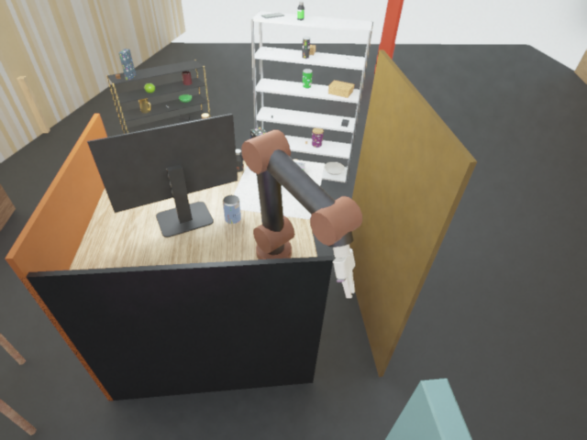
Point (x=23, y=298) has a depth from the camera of 7.0 feet.
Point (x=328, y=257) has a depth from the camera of 4.0 feet.
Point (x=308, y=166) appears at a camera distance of 6.4 feet.
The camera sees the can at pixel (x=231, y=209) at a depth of 5.1 feet.
